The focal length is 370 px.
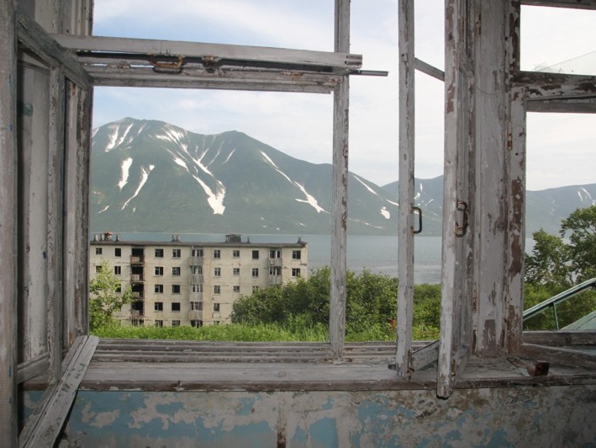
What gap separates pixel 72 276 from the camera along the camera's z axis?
5.40 ft

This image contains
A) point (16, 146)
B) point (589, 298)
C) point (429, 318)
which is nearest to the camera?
point (16, 146)

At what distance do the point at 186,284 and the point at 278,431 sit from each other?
43192 mm

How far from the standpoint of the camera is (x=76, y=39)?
1545 millimetres

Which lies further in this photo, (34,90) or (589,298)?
(589,298)

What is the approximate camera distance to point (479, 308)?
168 centimetres

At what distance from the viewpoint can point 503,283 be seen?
5.49 feet

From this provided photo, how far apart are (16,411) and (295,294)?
2623cm

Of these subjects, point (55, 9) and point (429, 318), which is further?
point (429, 318)

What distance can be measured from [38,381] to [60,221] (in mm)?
641

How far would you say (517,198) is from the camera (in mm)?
1656

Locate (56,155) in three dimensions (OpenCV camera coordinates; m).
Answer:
(-0.94, -0.27, 1.44)

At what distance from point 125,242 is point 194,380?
39.5m

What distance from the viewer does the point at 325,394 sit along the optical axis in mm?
1500

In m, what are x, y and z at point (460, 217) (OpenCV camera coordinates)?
(0.55, -0.02, 1.26)

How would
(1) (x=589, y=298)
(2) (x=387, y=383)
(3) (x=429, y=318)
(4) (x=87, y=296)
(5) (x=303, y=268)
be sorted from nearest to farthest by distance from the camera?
(2) (x=387, y=383), (4) (x=87, y=296), (1) (x=589, y=298), (3) (x=429, y=318), (5) (x=303, y=268)

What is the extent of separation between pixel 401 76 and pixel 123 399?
1.68 metres

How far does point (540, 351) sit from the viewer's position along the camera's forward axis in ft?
5.42

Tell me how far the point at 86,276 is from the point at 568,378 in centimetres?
217

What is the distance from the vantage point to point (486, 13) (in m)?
1.69

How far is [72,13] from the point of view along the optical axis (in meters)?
1.65

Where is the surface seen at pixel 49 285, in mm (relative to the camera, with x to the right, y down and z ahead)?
(-973, 242, 1445)

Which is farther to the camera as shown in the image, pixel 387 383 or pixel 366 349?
pixel 366 349
